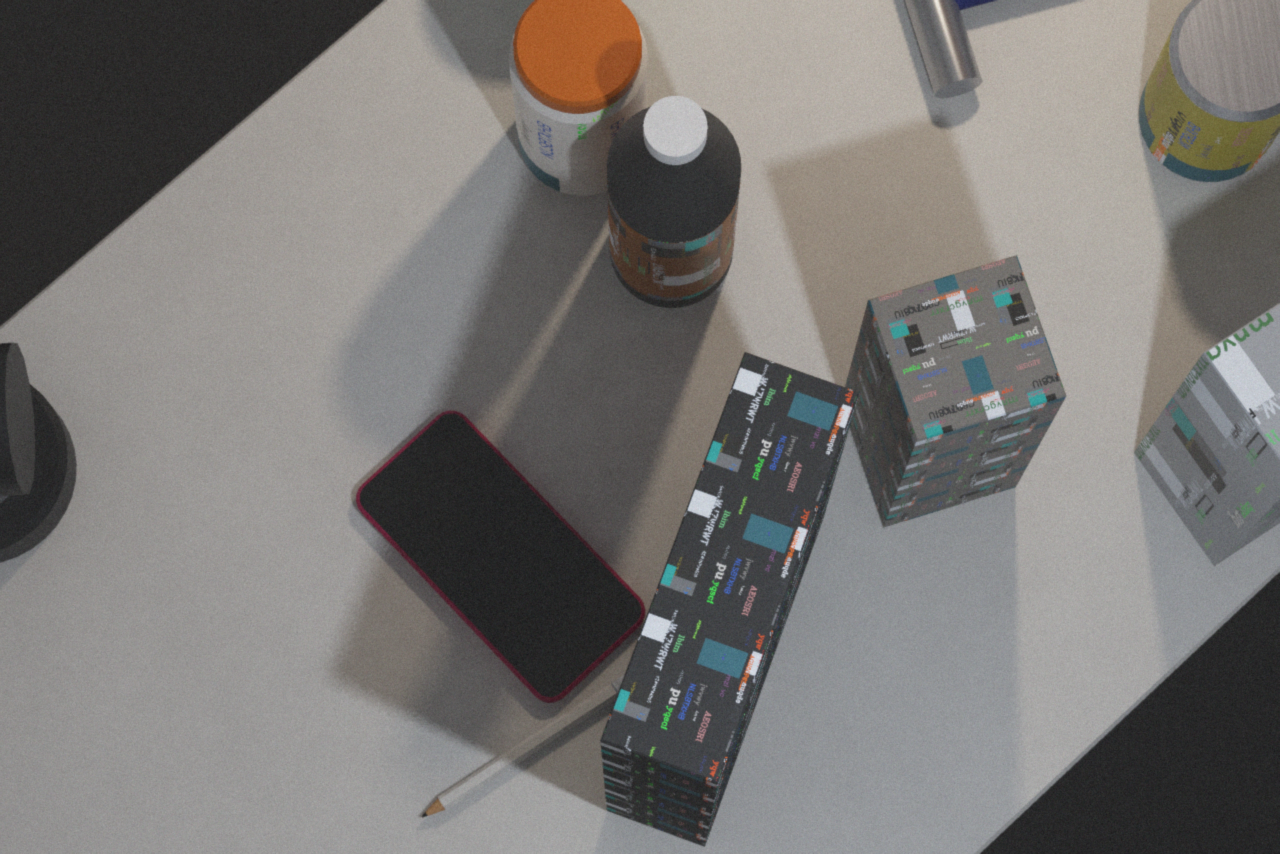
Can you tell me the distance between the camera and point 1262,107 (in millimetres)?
1596

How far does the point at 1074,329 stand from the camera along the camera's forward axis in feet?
5.524

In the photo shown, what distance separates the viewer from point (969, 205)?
1.699 metres

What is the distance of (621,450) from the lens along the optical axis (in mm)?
1669

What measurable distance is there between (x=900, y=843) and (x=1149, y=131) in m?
0.400

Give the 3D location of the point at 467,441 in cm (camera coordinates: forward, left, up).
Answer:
(166.2, 9.0, -0.8)

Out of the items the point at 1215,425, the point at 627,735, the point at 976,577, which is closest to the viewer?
the point at 627,735

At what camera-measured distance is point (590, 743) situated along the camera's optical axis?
5.361 feet

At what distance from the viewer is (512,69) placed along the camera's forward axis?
62.29 inches

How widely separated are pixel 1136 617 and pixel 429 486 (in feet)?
1.227

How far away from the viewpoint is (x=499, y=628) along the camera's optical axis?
5.378ft

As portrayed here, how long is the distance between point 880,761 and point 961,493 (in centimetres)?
14.4

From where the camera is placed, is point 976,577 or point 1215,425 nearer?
point 1215,425

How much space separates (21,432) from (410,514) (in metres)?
0.212

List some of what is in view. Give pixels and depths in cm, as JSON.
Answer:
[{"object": "jar", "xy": [575, 88], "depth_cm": 156.0}]

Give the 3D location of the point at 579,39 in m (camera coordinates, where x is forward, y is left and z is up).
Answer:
(1.566, 0.030, 0.191)

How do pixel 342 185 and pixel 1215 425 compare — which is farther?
pixel 342 185

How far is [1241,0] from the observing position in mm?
1609
